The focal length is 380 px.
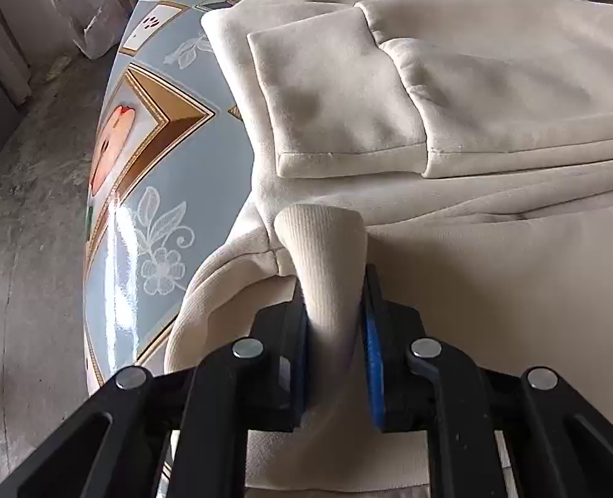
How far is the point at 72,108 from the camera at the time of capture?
0.993 metres

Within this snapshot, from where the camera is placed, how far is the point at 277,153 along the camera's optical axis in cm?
14.9

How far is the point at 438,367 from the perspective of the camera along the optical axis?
0.241 ft

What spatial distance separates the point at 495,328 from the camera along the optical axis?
12.0cm

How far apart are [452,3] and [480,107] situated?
0.335 ft

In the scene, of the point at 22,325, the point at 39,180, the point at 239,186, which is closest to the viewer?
the point at 239,186

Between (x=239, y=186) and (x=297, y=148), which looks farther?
(x=239, y=186)

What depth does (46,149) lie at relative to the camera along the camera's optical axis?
925mm

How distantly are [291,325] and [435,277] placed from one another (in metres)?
0.060

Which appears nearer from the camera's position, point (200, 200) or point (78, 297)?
point (200, 200)

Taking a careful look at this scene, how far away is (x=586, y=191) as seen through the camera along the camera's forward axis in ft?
0.445

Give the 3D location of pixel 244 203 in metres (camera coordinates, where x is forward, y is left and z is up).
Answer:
(0.170, 0.028, 0.020)

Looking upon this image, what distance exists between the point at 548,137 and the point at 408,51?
0.081 meters

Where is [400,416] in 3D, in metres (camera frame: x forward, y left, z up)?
(0.071, -0.018, -0.035)

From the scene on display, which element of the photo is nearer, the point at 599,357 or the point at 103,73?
the point at 599,357

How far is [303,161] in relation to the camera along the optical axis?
147mm

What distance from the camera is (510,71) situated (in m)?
0.171

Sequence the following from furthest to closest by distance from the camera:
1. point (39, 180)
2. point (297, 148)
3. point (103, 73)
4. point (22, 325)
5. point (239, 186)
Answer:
point (103, 73), point (39, 180), point (22, 325), point (239, 186), point (297, 148)

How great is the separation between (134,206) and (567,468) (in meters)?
0.199

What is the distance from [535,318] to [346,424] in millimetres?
75

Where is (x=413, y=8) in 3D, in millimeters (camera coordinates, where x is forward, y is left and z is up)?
(195, -65, 147)

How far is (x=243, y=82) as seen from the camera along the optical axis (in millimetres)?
185

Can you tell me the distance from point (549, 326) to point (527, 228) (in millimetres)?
39
